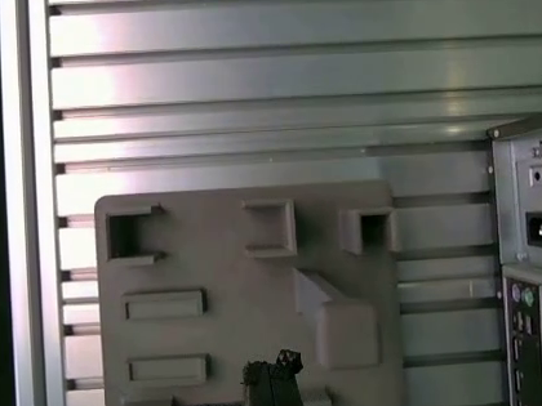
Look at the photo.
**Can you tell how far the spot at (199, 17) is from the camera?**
Roughly 37.4 centimeters from the viewpoint.

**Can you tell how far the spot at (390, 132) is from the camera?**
Roughly 38.8 centimeters from the viewpoint.

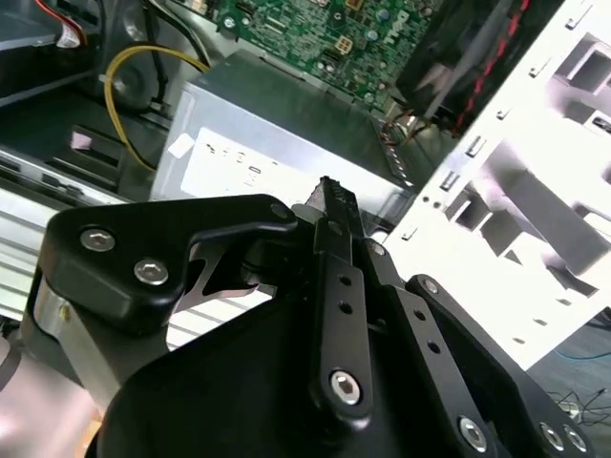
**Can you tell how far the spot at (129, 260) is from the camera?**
Roughly 7.6 centimeters from the viewpoint.

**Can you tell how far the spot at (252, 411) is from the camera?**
Roughly 6.2 centimeters from the viewpoint.

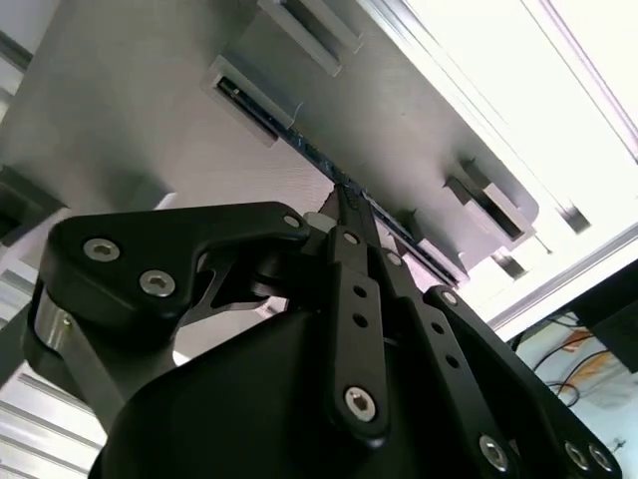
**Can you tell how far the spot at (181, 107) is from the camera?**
Roughly 16.9 centimeters from the viewpoint.

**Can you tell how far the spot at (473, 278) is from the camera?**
Roughly 22.1 centimeters from the viewpoint.

